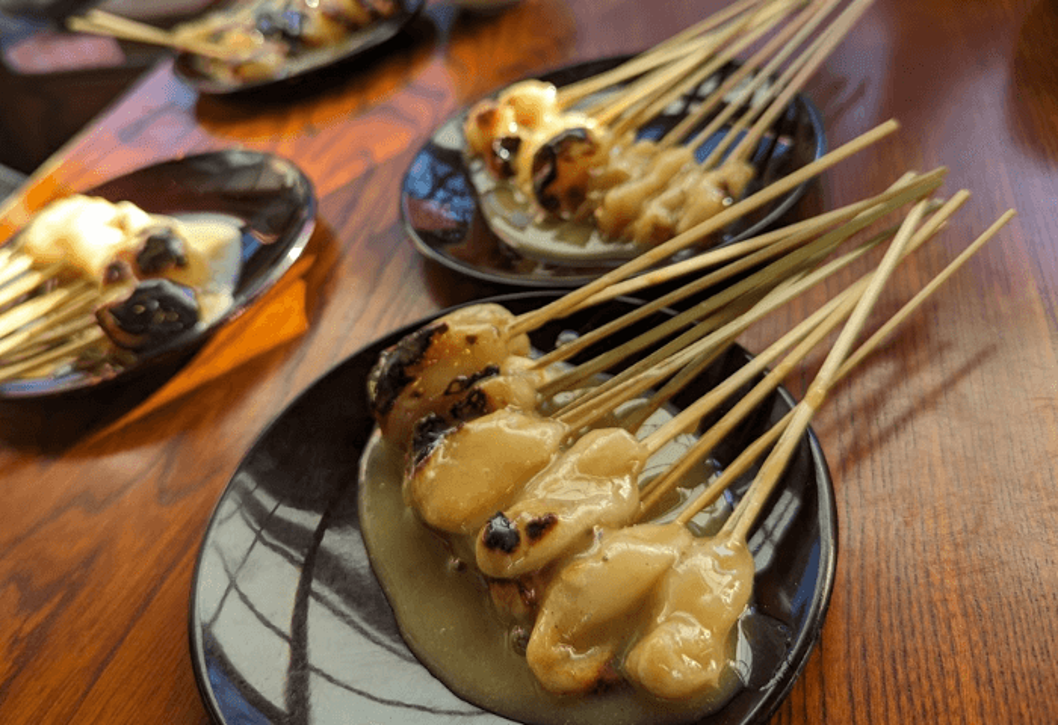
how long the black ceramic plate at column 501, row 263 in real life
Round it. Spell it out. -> Fourteen centimetres.
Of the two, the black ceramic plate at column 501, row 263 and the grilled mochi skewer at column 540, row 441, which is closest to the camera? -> The grilled mochi skewer.
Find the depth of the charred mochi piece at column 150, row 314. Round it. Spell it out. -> Thirty-five centimetres.
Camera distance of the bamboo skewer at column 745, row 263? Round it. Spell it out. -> Twenty-nine centimetres.
